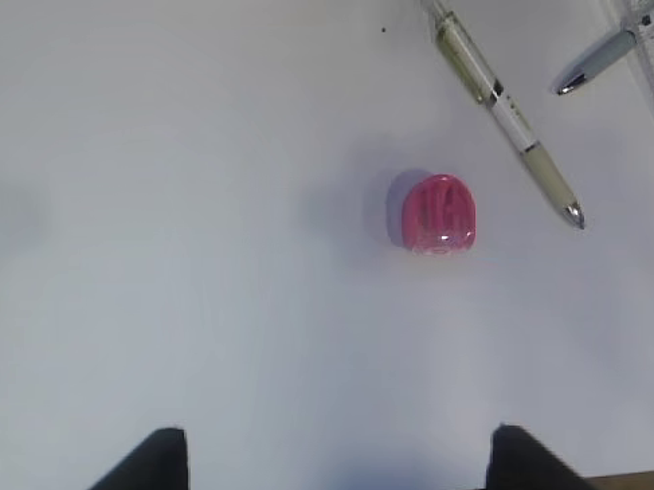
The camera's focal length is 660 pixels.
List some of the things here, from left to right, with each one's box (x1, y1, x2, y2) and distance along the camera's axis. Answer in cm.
- pink pencil sharpener: [402, 175, 475, 254], 34.4 cm
- grey pen: [422, 0, 586, 230], 35.7 cm

